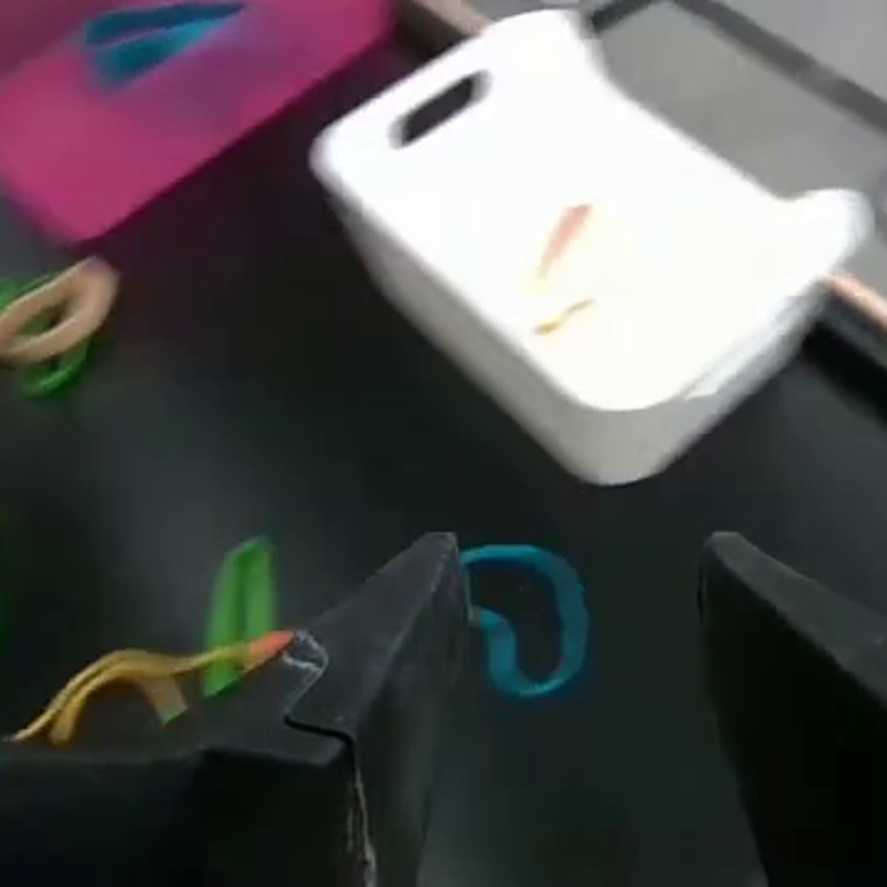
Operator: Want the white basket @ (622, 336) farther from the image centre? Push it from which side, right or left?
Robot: left
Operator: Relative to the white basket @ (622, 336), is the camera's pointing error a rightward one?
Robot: no
